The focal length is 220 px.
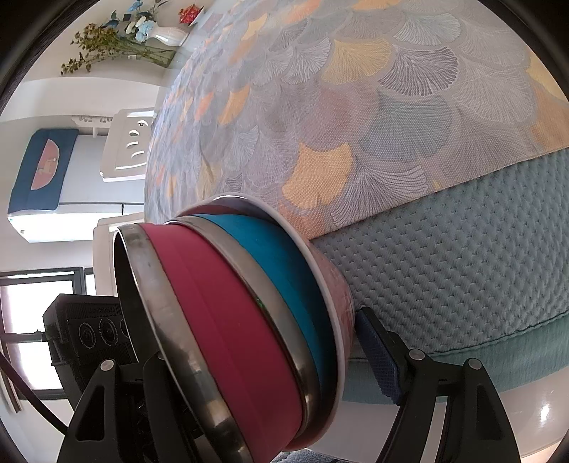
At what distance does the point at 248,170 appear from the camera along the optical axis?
17.0 centimetres

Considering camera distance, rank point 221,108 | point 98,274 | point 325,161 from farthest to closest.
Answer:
point 98,274 > point 221,108 > point 325,161

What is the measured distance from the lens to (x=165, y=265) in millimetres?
58

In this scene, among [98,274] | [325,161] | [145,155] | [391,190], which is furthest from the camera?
[145,155]

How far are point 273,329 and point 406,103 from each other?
4.77 inches

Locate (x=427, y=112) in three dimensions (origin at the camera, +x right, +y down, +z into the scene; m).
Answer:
(0.069, -0.069, 0.075)

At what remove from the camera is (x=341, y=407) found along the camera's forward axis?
131 millimetres

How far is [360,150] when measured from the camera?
4.11 inches

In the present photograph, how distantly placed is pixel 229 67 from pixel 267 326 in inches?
11.76

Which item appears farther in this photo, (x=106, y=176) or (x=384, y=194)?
(x=106, y=176)

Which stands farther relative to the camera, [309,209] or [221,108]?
[221,108]

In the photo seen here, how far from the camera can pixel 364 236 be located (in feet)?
0.366

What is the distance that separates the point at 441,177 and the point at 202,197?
22.5 cm

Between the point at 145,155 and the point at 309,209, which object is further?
the point at 145,155

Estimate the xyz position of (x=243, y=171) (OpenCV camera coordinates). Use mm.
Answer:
(-37, -69, 176)

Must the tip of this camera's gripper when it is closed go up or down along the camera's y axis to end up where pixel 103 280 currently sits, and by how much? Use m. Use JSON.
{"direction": "down", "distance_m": 0.045}

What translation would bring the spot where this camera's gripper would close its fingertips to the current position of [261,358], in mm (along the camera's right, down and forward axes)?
(-8, -6, -70)

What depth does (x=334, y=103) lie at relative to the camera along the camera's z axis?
0.111m

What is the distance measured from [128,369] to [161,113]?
0.654 m

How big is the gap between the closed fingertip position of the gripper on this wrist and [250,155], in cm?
12.7

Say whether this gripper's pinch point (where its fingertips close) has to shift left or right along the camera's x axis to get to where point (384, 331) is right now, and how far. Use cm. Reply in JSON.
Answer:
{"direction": "right", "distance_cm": 4.3}

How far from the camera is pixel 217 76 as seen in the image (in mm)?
220

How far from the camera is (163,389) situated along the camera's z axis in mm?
53

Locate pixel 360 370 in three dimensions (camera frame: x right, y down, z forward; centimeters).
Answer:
(4.7, 7.5, 12.1)

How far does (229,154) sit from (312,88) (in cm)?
10.3

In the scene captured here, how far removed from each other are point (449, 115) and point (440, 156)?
0.024 m

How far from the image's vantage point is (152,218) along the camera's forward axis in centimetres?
41.2
